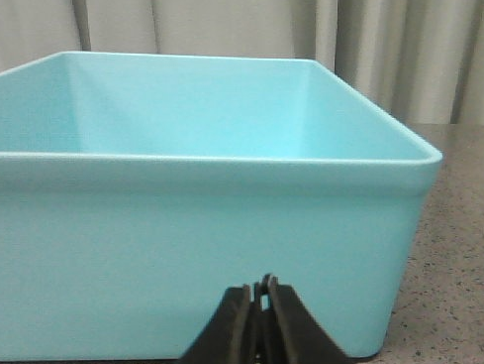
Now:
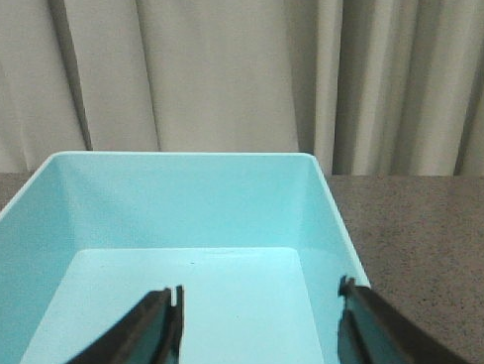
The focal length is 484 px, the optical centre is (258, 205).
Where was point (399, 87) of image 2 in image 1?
[397, 35]
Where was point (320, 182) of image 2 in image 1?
[322, 71]
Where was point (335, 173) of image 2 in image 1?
hidden
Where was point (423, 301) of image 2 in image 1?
hidden
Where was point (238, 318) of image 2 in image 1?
hidden
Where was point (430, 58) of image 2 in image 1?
[426, 4]
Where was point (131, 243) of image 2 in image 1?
[135, 152]
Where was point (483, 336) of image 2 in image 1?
[483, 218]
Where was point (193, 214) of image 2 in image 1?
[197, 122]
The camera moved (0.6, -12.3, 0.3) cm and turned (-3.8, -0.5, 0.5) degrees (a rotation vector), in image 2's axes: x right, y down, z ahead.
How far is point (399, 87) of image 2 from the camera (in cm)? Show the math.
Match in image 1: (397, 35)
Lens distortion: small
With the camera's turn undone = (397, 35) rotated by (3.8, 0.5, -0.5) degrees = (404, -4)
Parallax in y = -4 - 87 = -91 px
Pixels from centre = -4 - 205 = -209 px
Depth = (focal length × move down - pixels from centre × move ahead) / parallax = (484 × (-12.3) - (-209) × 0.3) / (-91) = (-5953.2 - (-62.7)) / (-91) = -5890.5 / (-91) = 64.7 cm
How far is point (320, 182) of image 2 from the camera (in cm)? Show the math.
Match in image 1: (322, 71)
Lens distortion: small
With the camera's turn undone = (322, 71) rotated by (3.8, 0.5, -0.5) degrees = (326, 35)
Parallax in y = 35 - 182 = -147 px
Pixels from centre = 35 - 205 = -170 px
Depth = (focal length × move down - pixels from centre × move ahead) / parallax = (484 × (-12.3) - (-170) × 0.3) / (-147) = (-5953.2 - (-51)) / (-147) = -5902.2 / (-147) = 40.2 cm
